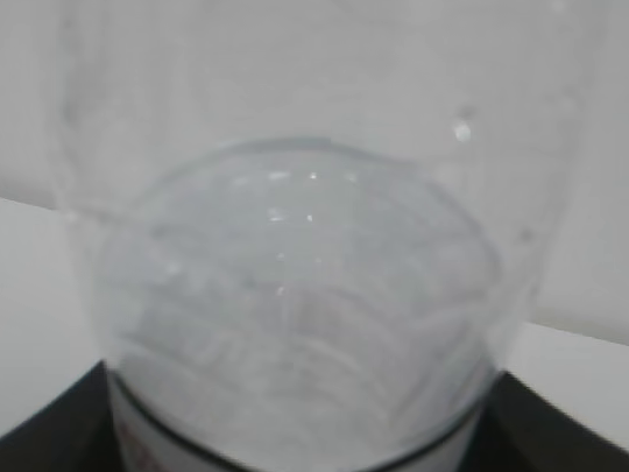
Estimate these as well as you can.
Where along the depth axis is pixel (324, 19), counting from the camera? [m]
Close to 0.299 m.

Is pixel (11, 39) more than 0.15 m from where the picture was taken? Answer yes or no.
yes

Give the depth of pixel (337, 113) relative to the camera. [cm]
32.3 cm.

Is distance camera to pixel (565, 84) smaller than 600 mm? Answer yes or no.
yes

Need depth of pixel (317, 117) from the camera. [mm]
About 324 mm from the camera.

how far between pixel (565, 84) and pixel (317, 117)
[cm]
Somewhere around 12.9 cm.

